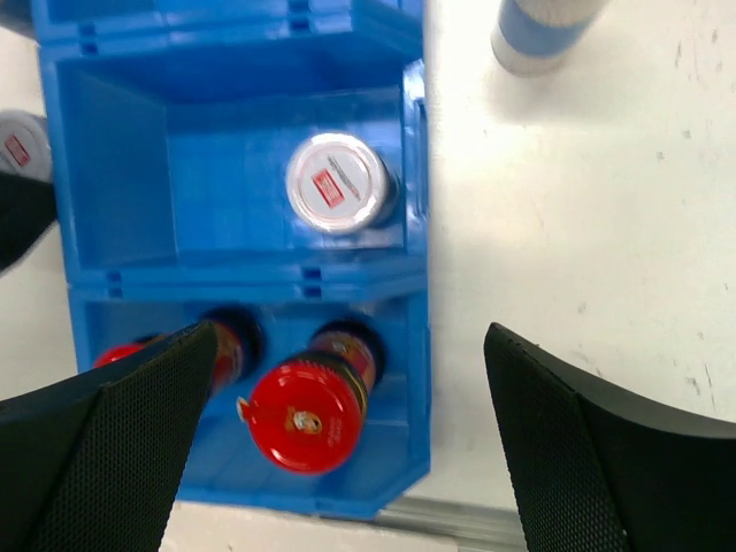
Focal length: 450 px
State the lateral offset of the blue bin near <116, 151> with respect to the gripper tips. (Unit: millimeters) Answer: 180 mm to the left
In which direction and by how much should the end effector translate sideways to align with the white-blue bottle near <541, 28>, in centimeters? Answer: 10.4 cm to the right
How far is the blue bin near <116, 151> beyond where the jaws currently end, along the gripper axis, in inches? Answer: Approx. 7.8 in
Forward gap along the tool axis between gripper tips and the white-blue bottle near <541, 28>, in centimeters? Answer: Approx. 19.3 cm
